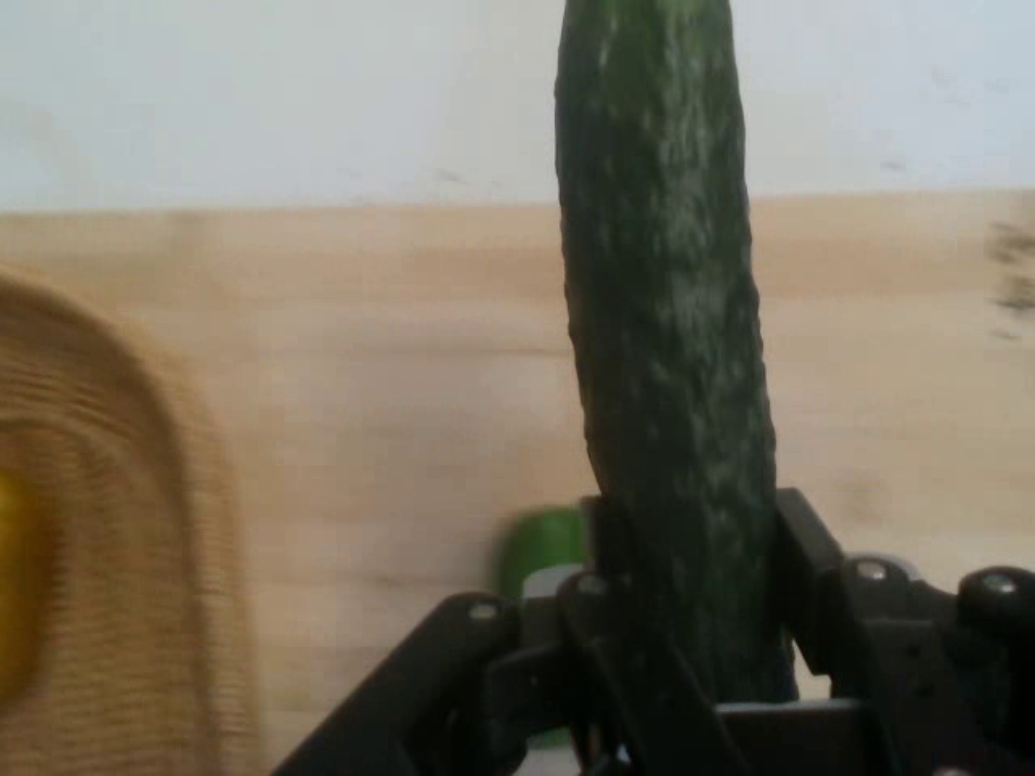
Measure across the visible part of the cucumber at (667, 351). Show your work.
Actual size ≈ 3.1 cm
Edges: (577, 360), (760, 342)
Apparent size = √((760 − 577)² + (360 − 342)²) = 184 px
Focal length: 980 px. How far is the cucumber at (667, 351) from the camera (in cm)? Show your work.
Depth = focal length × actual size ÷ apparent size = 980 × 3.1 ÷ 184 = 16.5 cm
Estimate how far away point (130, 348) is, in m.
0.337
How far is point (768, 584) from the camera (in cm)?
16.3
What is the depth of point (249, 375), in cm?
40.8
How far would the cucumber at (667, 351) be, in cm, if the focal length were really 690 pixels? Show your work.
Depth = focal length × actual size ÷ apparent size = 690 × 3.1 ÷ 184 = 11.6 cm
